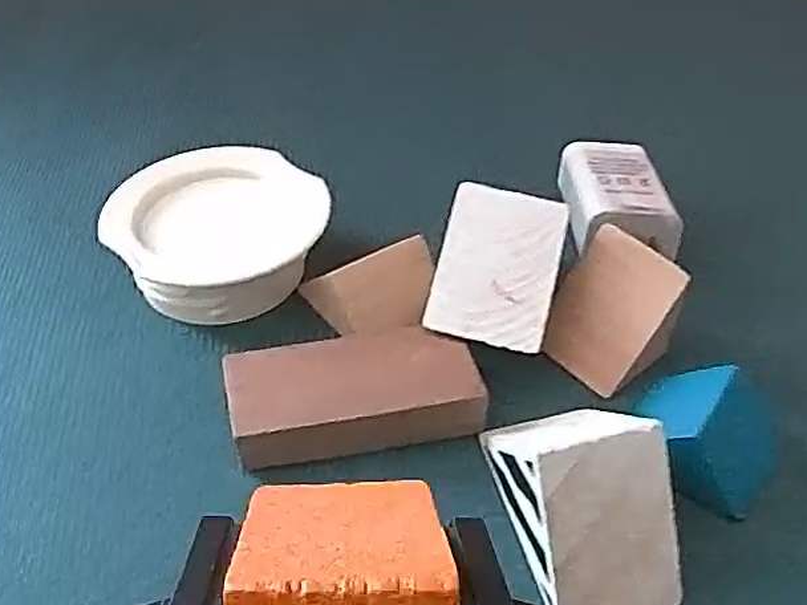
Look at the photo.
| width of the pale block seen at x=503, y=242 (mm) | 30 |
| closer: the pale block seen at x=503, y=242 or the blue block seen at x=717, y=422 | blue block |
| Euclidean distance the pale block seen at x=503, y=242 to the blue block seen at x=717, y=422 (mm) | 70 |
